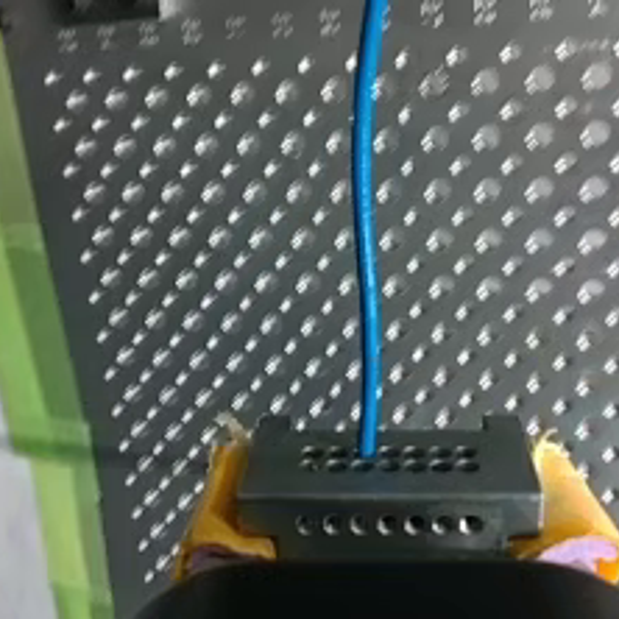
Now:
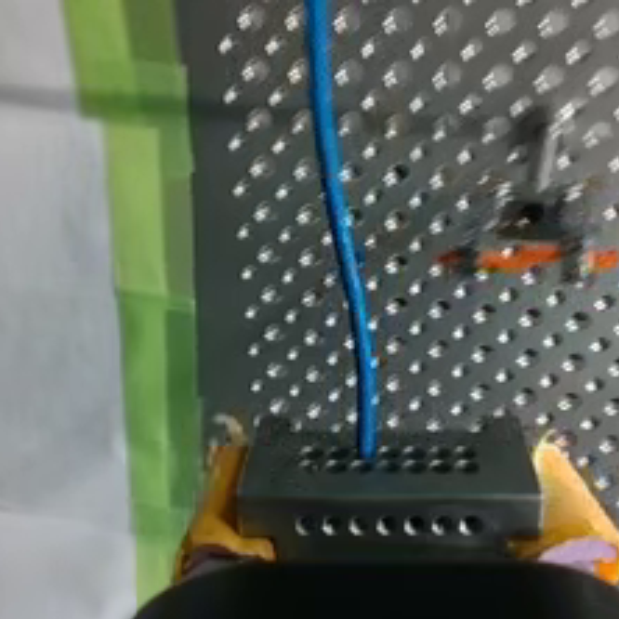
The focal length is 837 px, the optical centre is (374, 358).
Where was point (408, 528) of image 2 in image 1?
moved
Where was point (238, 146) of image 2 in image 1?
[130, 485]
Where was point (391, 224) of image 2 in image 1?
hidden
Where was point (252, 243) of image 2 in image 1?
[148, 557]
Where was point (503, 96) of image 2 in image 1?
hidden
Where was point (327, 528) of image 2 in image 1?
moved
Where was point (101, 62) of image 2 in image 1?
[22, 420]
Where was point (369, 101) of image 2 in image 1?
hidden
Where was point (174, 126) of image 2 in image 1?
[80, 468]
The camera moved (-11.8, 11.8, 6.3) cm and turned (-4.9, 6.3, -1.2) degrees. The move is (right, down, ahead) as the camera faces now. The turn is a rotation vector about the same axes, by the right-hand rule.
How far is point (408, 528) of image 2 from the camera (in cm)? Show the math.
Same point in image 1: it moved, so can't triangulate
Depth by eye: about 12.2 cm
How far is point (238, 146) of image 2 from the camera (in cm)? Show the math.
Same point in image 1: (130, 485)
Lens distortion: small
Corrected for the turn = (130, 485) rotated by (4.9, -6.3, 1.2) degrees = (27, 410)
Parallax in y = 410 - 146 = 264 px
Pixels from centre = 410 - 358 = 52 px
Depth = (focal length * move down - pixels from centre * move ahead) / parallax = (837 * 11.8 - 52 * 6.3) / 264 = (9876.6 - 327.6) / 264 = 9549 / 264 = 36.2 cm
